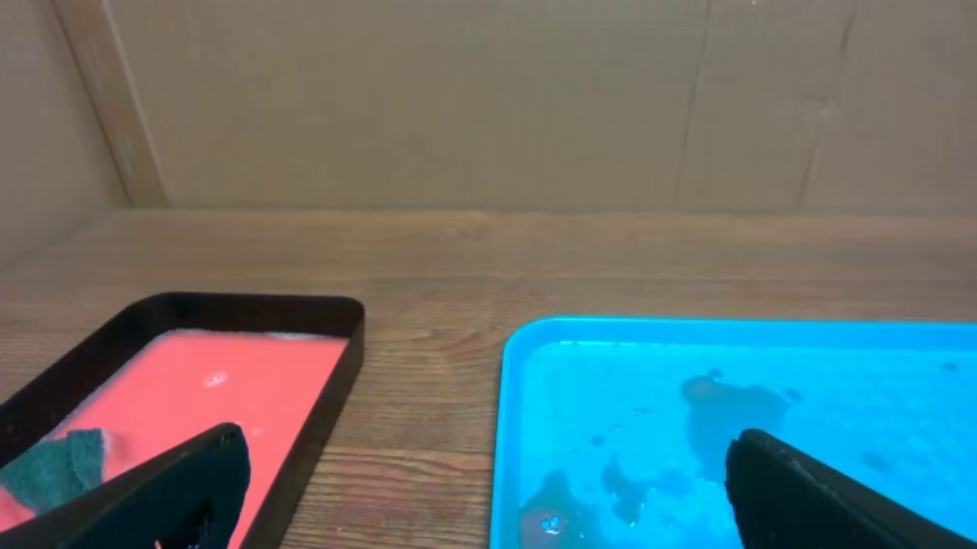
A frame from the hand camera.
What lateral offset do the fingertips have to make up to be aligned with the tray @ 632,394?
(a) 9.7 cm left
(b) 9.7 cm right
-> (b) 9.7 cm right
How far to go forward till I'm level with the tray @ 632,394?
(a) 34.7 cm
(b) 19.3 cm
-> (b) 19.3 cm
